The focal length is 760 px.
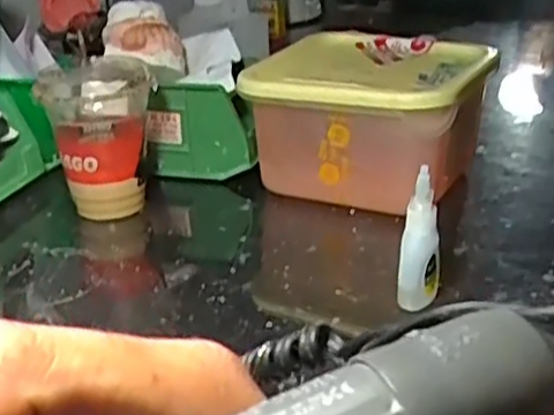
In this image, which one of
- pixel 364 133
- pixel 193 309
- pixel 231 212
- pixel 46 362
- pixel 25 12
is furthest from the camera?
pixel 25 12

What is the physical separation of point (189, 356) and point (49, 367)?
3.2 cm

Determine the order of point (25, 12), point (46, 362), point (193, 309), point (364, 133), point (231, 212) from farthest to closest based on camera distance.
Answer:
point (25, 12)
point (231, 212)
point (364, 133)
point (193, 309)
point (46, 362)

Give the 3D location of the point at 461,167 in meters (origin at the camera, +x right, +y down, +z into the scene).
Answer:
(0.144, -0.031, 0.602)

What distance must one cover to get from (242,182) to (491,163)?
21.3 cm

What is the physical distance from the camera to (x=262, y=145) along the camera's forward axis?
0.638 m

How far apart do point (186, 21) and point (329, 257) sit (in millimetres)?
540

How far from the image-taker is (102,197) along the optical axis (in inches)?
23.39

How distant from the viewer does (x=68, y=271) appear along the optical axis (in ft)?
1.806

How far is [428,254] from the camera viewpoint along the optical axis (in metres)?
0.453

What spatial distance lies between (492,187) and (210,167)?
24.2 centimetres

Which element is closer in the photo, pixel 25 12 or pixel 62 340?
pixel 62 340

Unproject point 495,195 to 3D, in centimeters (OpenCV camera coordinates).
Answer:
(17.2, -1.0, 60.6)

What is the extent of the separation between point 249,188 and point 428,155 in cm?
16.8

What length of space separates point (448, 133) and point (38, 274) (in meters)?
0.309

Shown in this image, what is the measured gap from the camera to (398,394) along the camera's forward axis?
0.141 metres

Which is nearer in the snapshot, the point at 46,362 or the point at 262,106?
the point at 46,362

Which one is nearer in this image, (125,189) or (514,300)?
(514,300)

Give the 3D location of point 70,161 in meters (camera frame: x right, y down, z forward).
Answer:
(-0.162, -0.036, 0.595)

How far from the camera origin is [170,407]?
14.4 cm

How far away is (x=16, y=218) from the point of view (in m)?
0.629

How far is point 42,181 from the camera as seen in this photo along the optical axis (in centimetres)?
68.3

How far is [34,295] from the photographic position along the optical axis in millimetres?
521
